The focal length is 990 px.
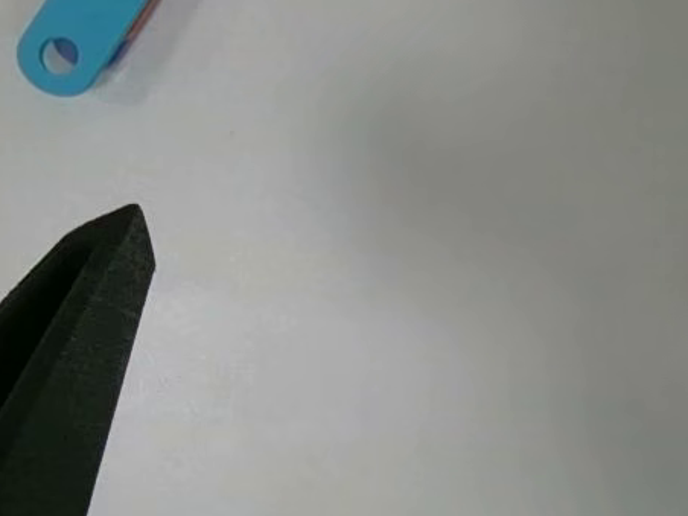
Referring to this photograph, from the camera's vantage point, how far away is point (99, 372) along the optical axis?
11.3cm

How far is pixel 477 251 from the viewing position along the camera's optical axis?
274 millimetres

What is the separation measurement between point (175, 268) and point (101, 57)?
58 mm

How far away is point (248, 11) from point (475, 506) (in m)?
0.151

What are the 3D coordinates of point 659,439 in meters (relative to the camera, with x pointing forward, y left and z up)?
(0.278, -0.092, -0.052)

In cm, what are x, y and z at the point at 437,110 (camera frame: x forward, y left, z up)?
(27.1, -2.6, 4.0)

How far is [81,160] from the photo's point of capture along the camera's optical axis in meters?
0.274

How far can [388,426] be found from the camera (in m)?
0.279

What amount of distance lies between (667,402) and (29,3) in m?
0.205

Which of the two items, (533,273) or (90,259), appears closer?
(90,259)

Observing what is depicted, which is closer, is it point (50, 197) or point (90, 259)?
point (90, 259)

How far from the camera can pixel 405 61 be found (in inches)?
10.63

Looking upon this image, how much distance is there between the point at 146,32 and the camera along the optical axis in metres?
0.271

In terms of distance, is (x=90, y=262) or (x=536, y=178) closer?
(x=90, y=262)

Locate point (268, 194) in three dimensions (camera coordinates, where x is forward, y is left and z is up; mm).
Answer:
(274, 20, 17)

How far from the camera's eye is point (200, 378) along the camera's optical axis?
279 millimetres

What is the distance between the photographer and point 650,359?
276mm

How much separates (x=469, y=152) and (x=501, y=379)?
0.211 ft

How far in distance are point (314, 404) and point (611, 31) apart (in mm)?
132

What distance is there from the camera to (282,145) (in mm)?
273

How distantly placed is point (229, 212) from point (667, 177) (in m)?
0.122
